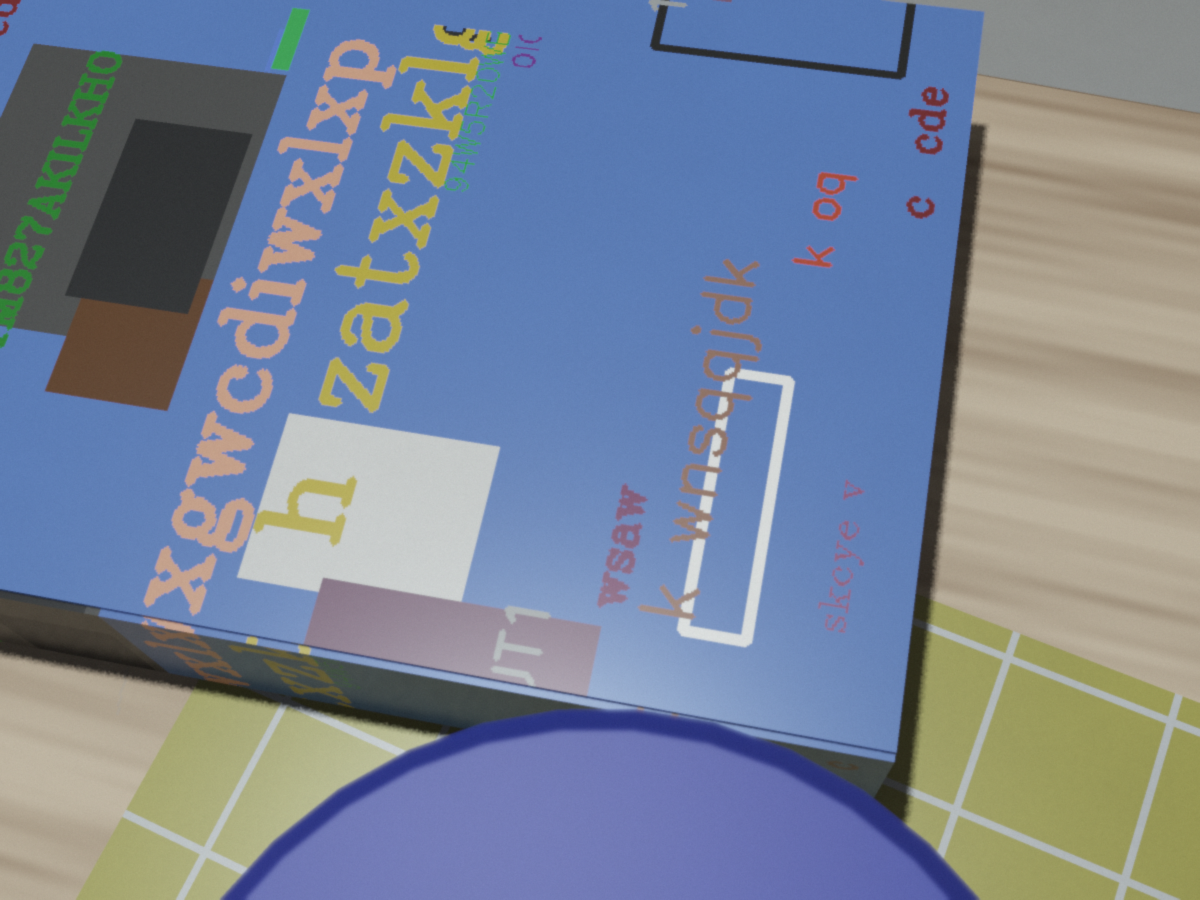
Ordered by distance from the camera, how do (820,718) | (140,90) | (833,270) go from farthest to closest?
(140,90) > (833,270) > (820,718)

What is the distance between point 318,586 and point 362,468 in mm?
18

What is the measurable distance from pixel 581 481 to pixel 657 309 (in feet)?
0.09

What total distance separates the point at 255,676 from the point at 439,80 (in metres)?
0.10

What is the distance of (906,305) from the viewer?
20.4 cm

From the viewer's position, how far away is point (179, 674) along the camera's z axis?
21.9 cm

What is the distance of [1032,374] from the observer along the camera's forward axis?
9.11 inches

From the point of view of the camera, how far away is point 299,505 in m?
0.20

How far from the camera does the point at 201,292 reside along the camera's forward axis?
0.21m

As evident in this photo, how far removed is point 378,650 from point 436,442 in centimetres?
3.0

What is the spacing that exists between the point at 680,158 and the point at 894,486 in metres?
0.06

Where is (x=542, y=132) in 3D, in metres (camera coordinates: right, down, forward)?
(-0.009, -0.049, 0.220)

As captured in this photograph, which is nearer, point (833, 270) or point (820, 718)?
point (820, 718)

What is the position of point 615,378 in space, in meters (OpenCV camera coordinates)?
(0.002, -0.010, 0.202)

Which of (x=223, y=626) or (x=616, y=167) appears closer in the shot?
(x=223, y=626)

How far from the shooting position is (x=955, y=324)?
0.24m

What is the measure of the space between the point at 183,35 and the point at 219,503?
83mm

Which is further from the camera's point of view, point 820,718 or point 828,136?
point 828,136

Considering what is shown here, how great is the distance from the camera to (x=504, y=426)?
20.0cm

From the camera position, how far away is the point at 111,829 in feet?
0.69

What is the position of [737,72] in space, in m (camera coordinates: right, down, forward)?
(0.021, -0.058, 0.223)

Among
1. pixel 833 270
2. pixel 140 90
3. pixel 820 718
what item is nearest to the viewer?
pixel 820 718

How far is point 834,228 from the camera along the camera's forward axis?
0.21 m
